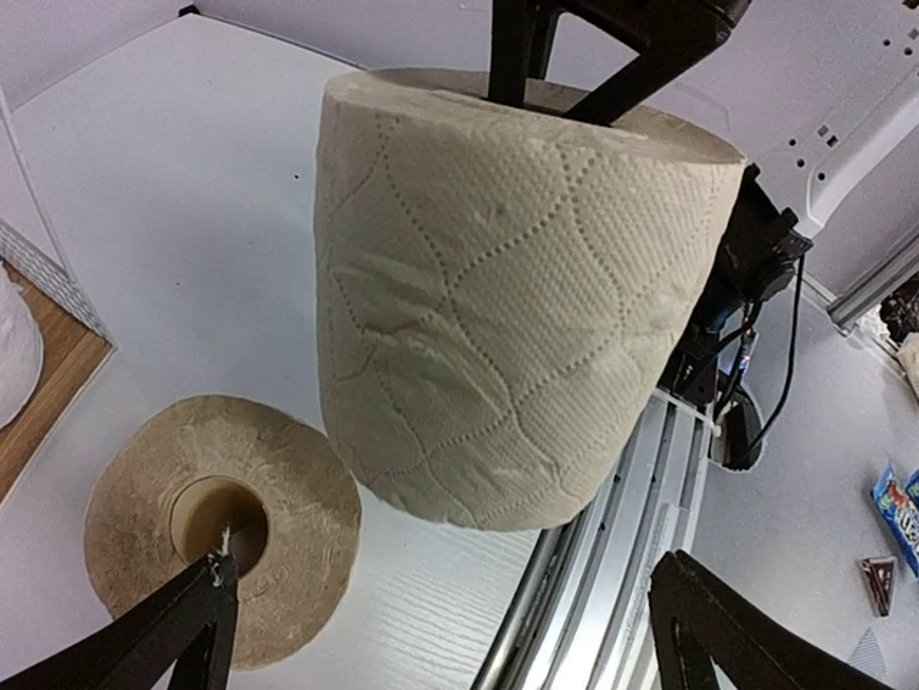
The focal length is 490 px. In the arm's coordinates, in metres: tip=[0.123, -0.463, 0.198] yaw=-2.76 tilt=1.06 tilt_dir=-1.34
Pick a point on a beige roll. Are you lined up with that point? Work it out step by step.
Beige roll: pixel (514, 259)
Where the gripper would land if lowered vertically: (355, 612)
Gap right in the picture ≈ -0.001 m
Gap up in the picture ≈ 0.049 m
Picture right, in the arm's axes = (cos(yaw), sin(yaw)) = (cos(-2.76), sin(-2.76)) = (-0.928, -0.372)
Picture up, in the arm's axes = (-sin(yaw), cos(yaw)) = (0.372, -0.928)
Move = gap right × picture right + gap up × picture up = -0.001 × (-0.928, -0.372) + 0.049 × (0.372, -0.928) = (0.019, -0.045) m
Goal = tip + move = (0.123, -0.463) + (0.019, -0.045) = (0.142, -0.508) m
Length of the move = √(0.019² + (-0.045)²) = 0.049 m
Lined up (within 0.02 m)? 0.049 ≥ 0.02, so no
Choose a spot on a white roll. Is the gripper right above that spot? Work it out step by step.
White roll: pixel (20, 338)
Where the gripper would land if lowered vertically: (355, 612)
Gap right in the picture ≈ -0.234 m
Gap up in the picture ≈ 0.114 m
Picture right, in the arm's axes = (cos(yaw), sin(yaw)) = (cos(-2.76), sin(-2.76)) = (-0.928, -0.372)
Picture up, in the arm's axes = (-sin(yaw), cos(yaw)) = (0.372, -0.928)
Move = gap right × picture right + gap up × picture up = -0.234 × (-0.928, -0.372) + 0.114 × (0.372, -0.928) = (0.260, -0.019) m
Goal = tip + move = (0.123, -0.463) + (0.260, -0.019) = (0.383, -0.482) m
Length of the move = √(0.260² + (-0.019)²) = 0.261 m
Lined up (within 0.02 m)? 0.261 ≥ 0.02, so no
